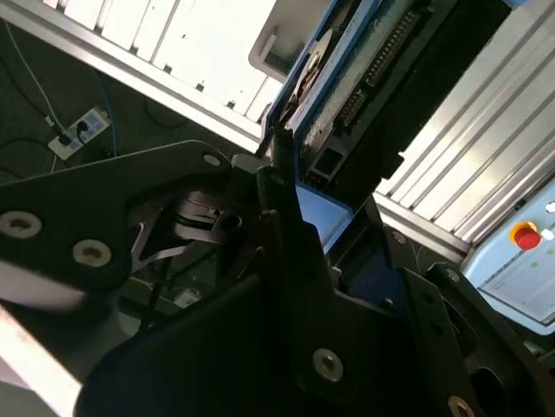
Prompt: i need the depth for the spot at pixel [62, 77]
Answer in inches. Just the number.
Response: 50.1

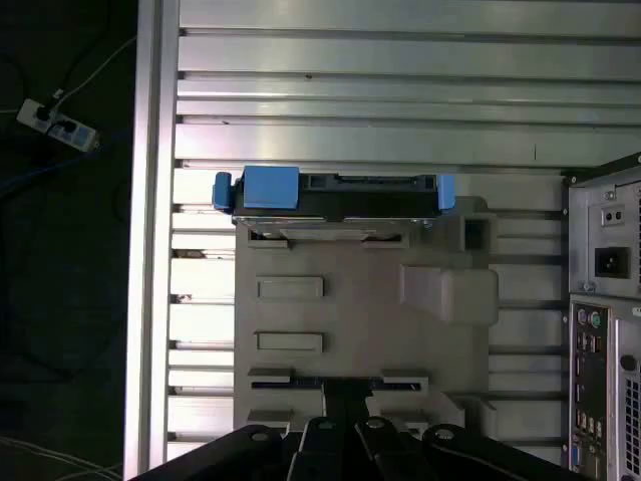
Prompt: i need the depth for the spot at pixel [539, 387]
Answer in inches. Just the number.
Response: 13.7

